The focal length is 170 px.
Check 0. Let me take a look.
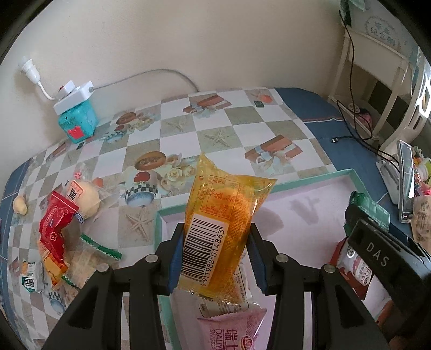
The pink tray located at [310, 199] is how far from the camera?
20.0 centimetres
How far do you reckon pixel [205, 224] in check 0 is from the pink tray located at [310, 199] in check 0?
16.9 centimetres
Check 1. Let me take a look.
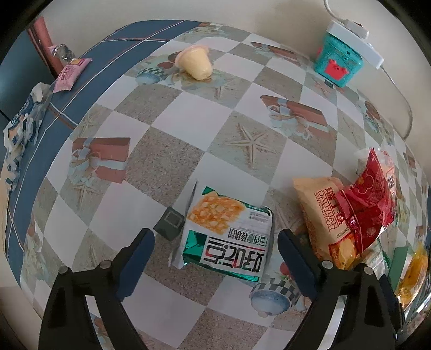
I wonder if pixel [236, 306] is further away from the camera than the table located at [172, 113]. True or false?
false
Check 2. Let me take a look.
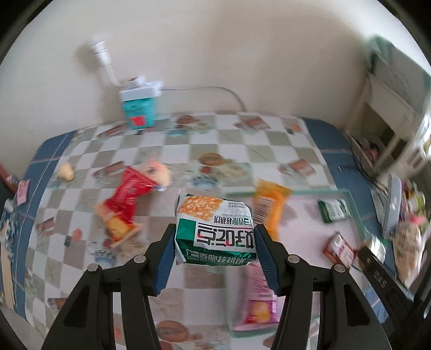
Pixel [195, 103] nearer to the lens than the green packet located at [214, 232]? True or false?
false
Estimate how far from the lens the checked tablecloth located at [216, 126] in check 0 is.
28.8 centimetres
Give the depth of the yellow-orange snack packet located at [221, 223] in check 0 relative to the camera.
9.9 centimetres
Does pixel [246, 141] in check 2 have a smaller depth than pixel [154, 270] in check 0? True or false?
false
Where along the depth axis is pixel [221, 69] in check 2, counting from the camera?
36.6 centimetres
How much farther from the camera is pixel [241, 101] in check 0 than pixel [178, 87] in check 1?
15.9 centimetres
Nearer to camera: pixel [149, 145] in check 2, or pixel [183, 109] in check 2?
pixel [149, 145] in check 2
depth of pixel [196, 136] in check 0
27.5 centimetres
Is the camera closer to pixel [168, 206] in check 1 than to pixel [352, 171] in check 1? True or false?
true
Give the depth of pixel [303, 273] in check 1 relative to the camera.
7.0 centimetres
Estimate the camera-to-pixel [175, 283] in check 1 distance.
11.7 centimetres
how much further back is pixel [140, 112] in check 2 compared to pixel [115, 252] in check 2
14.1 centimetres
